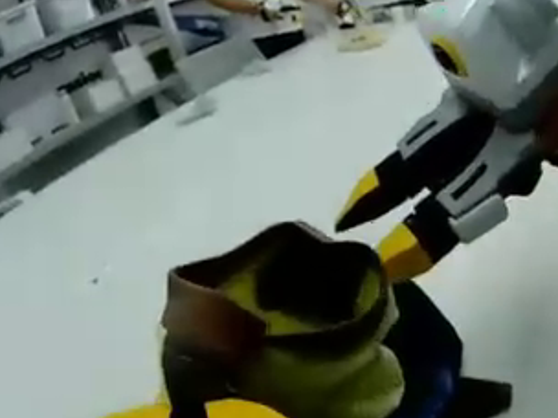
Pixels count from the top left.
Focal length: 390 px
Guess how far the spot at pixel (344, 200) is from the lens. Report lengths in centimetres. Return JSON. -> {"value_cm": 49.5}
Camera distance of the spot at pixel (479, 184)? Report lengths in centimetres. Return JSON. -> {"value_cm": 18.5}
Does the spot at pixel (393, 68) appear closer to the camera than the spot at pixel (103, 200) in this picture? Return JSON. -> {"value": false}
